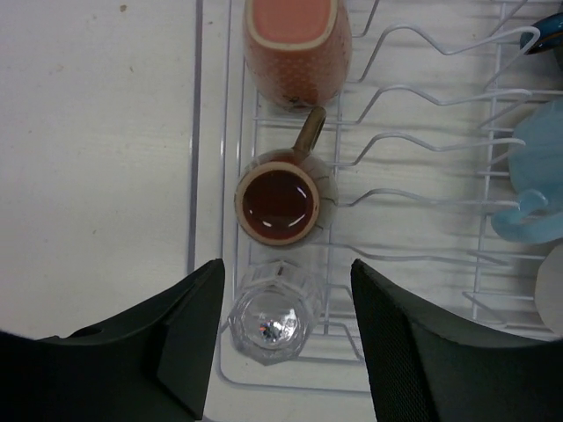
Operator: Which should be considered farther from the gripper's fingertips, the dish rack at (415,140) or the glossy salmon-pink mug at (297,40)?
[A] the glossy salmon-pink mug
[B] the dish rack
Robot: B
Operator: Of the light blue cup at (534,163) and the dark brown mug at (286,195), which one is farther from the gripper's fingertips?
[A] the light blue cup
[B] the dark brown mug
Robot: A
